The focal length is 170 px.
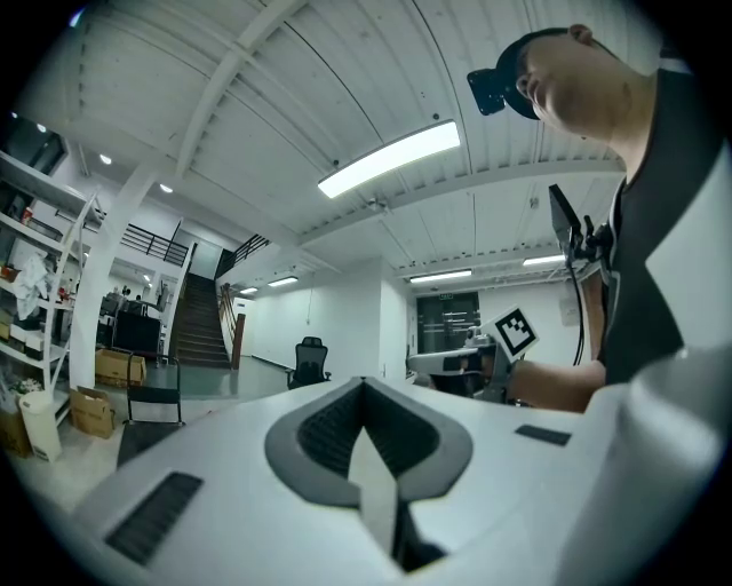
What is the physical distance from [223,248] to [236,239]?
5.455 feet

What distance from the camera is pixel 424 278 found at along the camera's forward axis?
3.265 meters

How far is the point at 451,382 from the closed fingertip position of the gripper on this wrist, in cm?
18.9

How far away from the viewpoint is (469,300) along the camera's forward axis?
15.136 ft

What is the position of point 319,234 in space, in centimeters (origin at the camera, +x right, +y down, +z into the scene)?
(-67.2, -90.7, 254.4)

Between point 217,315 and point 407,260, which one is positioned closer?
point 407,260

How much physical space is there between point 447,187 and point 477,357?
2026 millimetres

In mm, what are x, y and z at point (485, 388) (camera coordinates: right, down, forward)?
(170, 133, 193)

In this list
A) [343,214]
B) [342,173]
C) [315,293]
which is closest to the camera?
[342,173]

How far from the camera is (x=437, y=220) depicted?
228.4 cm

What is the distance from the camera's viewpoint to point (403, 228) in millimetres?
2541

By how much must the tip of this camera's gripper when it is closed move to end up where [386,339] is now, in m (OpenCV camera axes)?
(0.417, 0.821, 3.049)

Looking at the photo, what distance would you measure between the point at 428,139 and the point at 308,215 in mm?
1896

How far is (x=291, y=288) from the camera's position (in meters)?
4.774

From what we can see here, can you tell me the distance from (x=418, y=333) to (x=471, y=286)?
2114mm

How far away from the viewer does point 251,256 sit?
4.101 m

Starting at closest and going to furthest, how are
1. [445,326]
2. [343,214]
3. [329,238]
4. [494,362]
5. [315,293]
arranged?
[494,362] < [343,214] < [329,238] < [315,293] < [445,326]

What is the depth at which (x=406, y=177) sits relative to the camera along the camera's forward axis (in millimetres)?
1666

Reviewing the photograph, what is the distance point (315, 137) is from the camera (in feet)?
4.068

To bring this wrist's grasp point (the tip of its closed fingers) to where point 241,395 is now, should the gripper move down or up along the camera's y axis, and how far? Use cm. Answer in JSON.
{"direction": "down", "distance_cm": 139.1}

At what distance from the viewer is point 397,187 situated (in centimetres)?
179.9

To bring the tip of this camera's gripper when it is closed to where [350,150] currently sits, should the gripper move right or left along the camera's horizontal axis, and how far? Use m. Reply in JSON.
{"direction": "left", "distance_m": 0.130}

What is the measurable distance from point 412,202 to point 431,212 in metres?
0.517

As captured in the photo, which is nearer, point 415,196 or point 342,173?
point 342,173

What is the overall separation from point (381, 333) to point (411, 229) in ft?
6.038

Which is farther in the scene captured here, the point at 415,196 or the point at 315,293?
the point at 315,293

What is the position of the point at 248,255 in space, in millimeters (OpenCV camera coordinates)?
(-3487, -1129, 4653)
